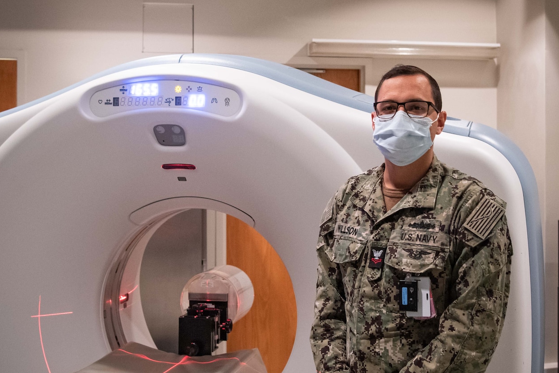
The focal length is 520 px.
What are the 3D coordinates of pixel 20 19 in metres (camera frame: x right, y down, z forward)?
(-1.39, -0.89, 2.77)

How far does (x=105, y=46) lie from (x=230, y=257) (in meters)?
1.36

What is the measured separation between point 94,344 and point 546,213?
2209mm

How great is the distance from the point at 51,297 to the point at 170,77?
77cm

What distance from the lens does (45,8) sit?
2787 millimetres

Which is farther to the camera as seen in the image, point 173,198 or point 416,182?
point 173,198

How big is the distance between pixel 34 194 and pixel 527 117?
2.39 m

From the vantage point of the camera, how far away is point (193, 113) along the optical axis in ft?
4.61

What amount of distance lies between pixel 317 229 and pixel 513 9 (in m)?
2.17

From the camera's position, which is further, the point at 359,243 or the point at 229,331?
the point at 229,331

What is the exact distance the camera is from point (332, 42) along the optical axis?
8.93ft

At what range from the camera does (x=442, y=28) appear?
2984 mm

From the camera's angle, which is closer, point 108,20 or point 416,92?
point 416,92

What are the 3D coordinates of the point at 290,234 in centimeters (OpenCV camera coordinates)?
(3, 13, 142)

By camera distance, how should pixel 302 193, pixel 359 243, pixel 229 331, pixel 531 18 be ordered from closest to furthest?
pixel 359 243, pixel 302 193, pixel 229 331, pixel 531 18

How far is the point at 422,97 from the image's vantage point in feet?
3.32

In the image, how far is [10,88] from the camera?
2758 mm

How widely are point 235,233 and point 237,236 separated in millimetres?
17

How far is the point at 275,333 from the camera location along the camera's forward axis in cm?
293

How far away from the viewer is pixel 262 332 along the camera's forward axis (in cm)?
292

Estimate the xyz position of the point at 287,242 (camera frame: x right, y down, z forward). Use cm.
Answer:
(2, 16, 144)

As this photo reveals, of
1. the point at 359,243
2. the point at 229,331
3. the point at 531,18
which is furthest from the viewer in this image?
the point at 531,18

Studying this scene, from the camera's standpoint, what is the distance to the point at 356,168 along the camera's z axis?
1.33 meters
